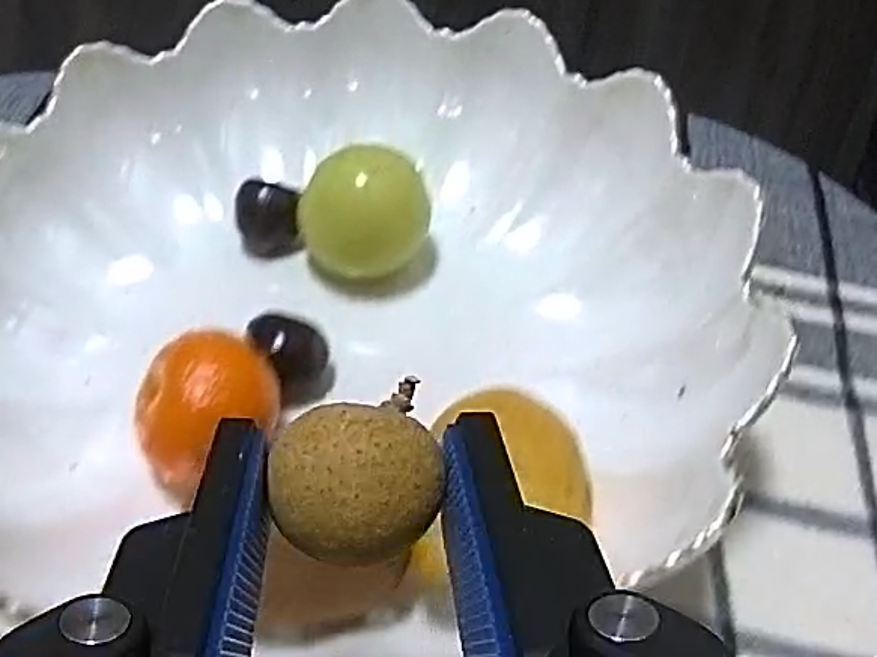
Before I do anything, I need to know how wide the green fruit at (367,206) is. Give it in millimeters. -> Roughly 47 mm.
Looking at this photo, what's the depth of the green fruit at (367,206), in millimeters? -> Roughly 322 mm.
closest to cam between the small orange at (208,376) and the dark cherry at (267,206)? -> The small orange.
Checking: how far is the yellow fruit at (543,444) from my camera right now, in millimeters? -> Roughly 244 mm.
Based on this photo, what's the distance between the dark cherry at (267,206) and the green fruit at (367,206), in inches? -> Roughly 1.7 in.
